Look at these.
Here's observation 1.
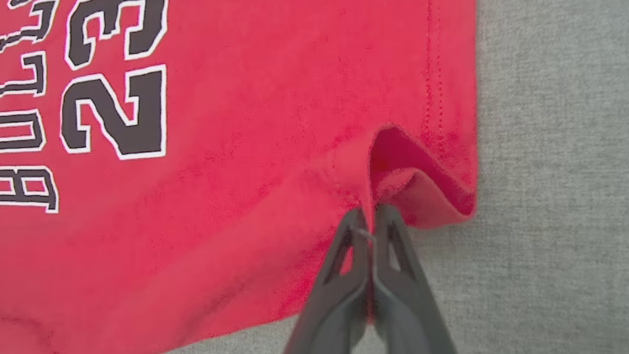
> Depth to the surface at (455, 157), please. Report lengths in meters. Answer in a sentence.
It's about 0.132 m away.
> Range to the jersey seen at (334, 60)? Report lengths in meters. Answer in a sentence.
It's 0.158 m away.
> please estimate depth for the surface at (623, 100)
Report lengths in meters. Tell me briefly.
Roughly 0.112 m.
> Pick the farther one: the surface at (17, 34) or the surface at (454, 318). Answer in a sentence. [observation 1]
The farther one is the surface at (17, 34).
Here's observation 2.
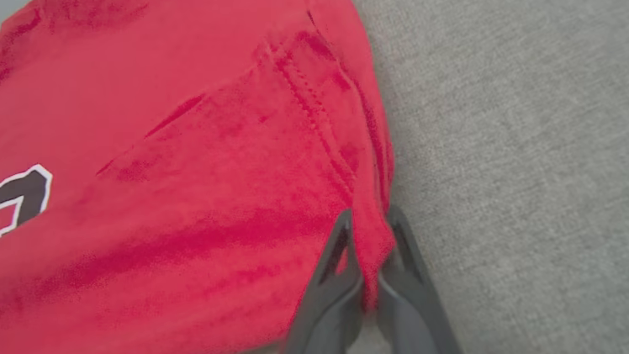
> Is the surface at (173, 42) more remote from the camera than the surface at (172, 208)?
Yes
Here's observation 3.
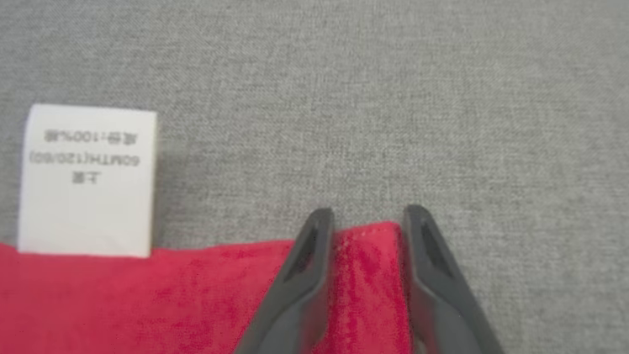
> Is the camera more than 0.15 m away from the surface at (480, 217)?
No
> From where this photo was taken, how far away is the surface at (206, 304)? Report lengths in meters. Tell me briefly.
Around 0.090 m.
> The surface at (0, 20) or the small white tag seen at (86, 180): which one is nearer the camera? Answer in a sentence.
The small white tag seen at (86, 180) is the nearer one.
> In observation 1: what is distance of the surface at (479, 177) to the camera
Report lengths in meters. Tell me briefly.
Close to 0.129 m.
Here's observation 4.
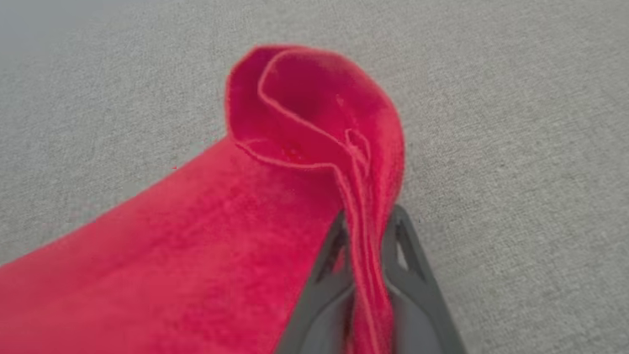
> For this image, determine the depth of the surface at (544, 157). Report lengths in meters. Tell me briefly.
Roughly 0.147 m.
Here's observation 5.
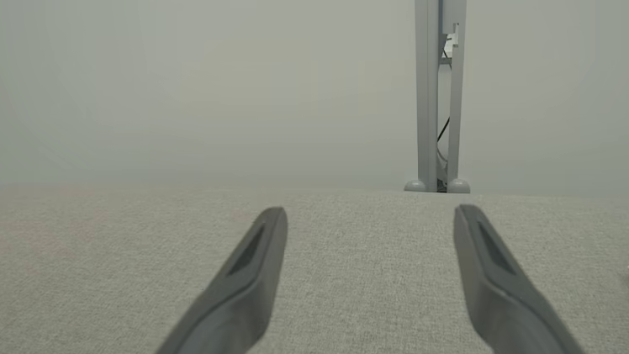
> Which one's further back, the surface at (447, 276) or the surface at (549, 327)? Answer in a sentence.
The surface at (447, 276) sits farther back.
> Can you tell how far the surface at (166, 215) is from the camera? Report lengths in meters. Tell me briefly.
0.432 m from the camera.
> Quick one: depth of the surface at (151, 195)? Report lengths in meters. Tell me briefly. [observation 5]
0.500 m, roughly.
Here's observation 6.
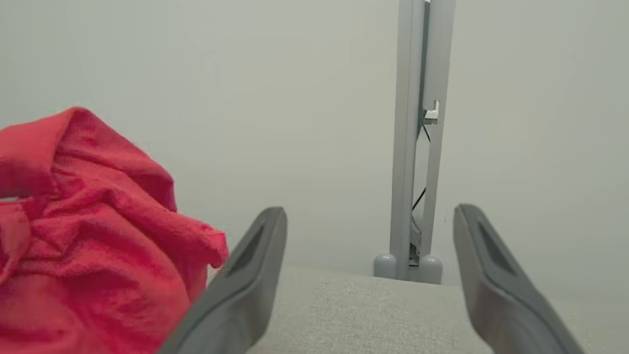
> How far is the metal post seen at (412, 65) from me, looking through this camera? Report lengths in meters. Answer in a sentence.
It's about 0.589 m away.
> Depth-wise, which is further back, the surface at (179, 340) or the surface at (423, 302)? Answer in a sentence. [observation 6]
The surface at (423, 302) is the more distant one.
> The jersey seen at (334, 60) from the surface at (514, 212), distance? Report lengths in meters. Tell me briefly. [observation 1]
About 0.085 m, straight-line.
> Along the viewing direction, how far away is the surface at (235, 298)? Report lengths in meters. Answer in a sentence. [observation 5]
I'd say 0.079 m.
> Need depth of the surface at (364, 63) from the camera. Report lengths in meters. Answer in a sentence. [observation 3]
I'd say 0.128 m.
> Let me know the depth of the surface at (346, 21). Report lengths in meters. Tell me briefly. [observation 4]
Somewhere near 0.231 m.
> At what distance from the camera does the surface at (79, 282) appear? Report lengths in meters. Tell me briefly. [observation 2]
0.141 m.
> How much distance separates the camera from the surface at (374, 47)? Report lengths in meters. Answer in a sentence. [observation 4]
That's 0.210 m.
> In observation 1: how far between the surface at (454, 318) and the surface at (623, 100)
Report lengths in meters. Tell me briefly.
About 0.084 m.
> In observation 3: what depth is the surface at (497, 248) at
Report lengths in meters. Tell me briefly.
Roughly 0.091 m from the viewpoint.
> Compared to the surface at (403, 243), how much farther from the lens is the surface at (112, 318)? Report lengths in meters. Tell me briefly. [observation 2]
Approximately 0.046 m.
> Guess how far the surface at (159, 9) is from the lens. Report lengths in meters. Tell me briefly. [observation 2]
0.217 m, roughly.
